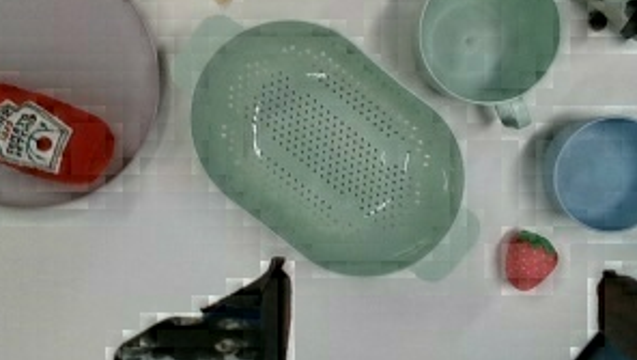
Depth of the ketchup bottle @ (x=9, y=126) from the viewer? No need to be exact. Tell me briefly. That's 0.55 m.
Distance of the mint mug @ (x=489, y=29) from the lens? No need to be exact. Tell me briefly. Roughly 0.60 m from the viewpoint.
Determine whether the grey plate @ (x=52, y=11) is positioned at a distance of less than 1 m from the camera. Yes
Looking at this photo, what's the depth of the blue bowl @ (x=607, y=171)? No need to be exact. Tell me briefly. I'd estimate 0.62 m.
distance from camera to point (x=1, y=195)? No need to be exact. Tell me briefly. Maybe 0.59 m.
Distance of point (x=620, y=102) from the lens? No need to be exact. Tell me briefly. Approximately 0.63 m.
